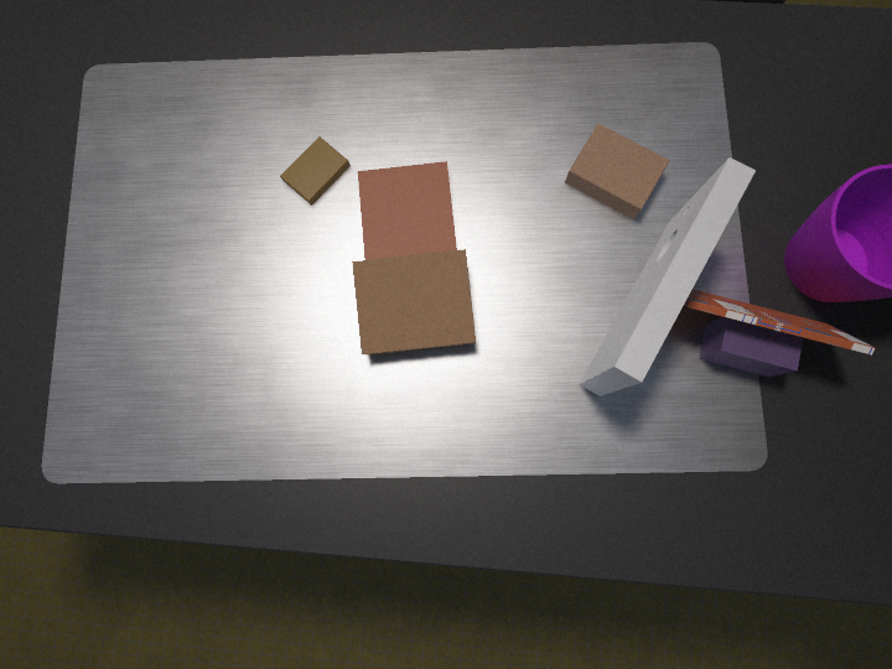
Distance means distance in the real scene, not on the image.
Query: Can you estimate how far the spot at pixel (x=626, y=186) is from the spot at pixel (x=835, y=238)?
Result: 17.0 cm
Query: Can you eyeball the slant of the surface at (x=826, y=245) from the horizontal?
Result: 86°
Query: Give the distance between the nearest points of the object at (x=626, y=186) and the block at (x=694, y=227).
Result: 3.0 cm
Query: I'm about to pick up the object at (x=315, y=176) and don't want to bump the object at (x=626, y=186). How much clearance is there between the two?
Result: 20.9 cm
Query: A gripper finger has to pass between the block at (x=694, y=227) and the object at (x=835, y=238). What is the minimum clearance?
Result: 7.5 cm
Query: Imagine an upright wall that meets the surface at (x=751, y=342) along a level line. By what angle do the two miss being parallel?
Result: 90°
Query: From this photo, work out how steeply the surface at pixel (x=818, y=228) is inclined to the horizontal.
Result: 84°
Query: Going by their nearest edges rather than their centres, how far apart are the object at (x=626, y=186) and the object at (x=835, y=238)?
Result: 12.7 cm
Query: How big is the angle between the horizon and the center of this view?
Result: 79°
